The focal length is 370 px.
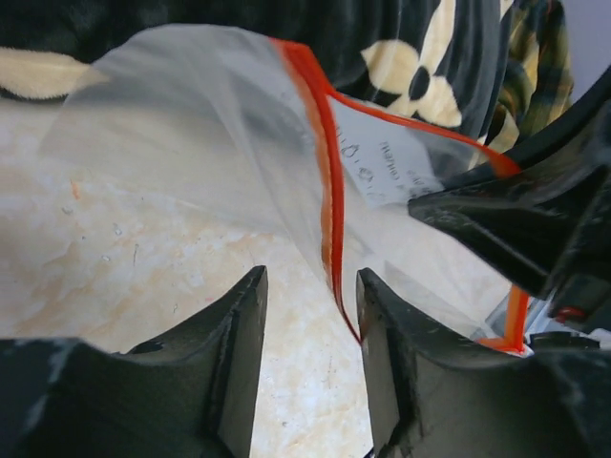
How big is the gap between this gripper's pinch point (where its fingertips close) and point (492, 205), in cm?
8.0

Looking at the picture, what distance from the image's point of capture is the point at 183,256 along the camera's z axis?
1.088 feet

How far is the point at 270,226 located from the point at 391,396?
0.315m

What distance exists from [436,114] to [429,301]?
0.790ft

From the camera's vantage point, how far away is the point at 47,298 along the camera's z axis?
27.1 cm

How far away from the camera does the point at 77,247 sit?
0.948 ft

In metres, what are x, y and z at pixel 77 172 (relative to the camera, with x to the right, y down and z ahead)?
(-0.189, -0.047, 0.300)

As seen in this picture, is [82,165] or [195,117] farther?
[195,117]

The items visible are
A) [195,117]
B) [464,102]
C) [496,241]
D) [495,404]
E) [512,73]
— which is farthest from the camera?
[512,73]

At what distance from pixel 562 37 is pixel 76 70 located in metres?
0.580

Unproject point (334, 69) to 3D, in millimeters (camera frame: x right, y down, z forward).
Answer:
(20, -132, 306)

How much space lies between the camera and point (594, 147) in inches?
4.03

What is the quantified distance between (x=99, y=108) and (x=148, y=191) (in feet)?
0.266

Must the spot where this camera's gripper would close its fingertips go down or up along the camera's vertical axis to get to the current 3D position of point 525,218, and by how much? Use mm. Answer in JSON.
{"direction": "up", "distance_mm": 24}

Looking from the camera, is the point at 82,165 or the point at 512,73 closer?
the point at 82,165

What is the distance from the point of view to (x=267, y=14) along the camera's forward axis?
0.857 ft

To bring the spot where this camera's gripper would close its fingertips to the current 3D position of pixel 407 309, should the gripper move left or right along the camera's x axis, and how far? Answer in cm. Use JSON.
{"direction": "right", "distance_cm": 2.5}

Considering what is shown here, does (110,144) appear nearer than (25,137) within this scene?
No

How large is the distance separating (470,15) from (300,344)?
1.188 feet

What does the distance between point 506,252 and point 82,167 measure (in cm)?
31.3

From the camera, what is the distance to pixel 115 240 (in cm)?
30.5

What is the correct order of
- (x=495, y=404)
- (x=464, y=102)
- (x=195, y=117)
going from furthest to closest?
(x=464, y=102) > (x=195, y=117) > (x=495, y=404)

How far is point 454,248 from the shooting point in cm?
54.6

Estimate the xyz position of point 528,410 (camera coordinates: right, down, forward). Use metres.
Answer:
(0.021, 0.017, 0.035)

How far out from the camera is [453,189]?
0.176 meters

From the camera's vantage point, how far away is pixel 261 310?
0.130m

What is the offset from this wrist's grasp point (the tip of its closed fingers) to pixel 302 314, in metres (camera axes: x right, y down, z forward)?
(-0.009, 0.068, 0.234)
